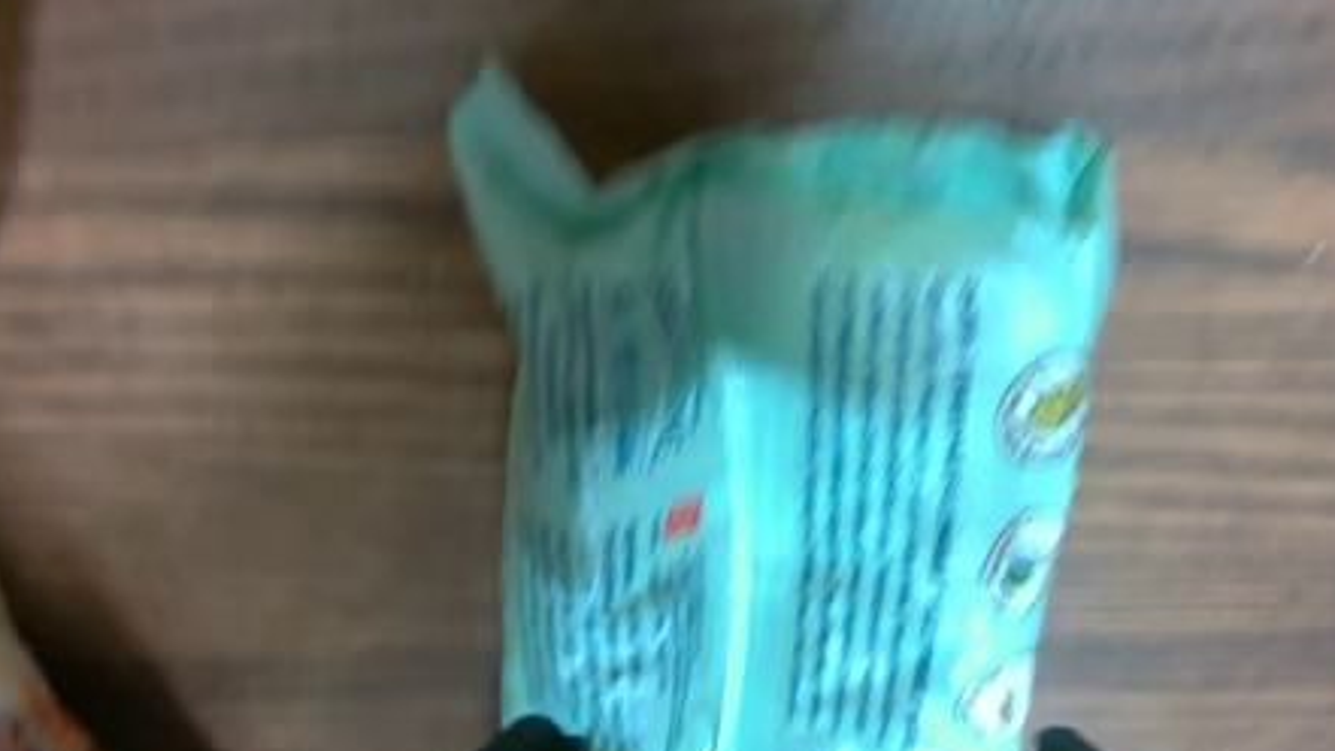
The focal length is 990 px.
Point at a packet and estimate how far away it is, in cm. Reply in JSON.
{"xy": [809, 304], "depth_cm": 9.8}
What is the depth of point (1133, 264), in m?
0.128
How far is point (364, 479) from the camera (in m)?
0.136
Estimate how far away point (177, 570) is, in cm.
14.1
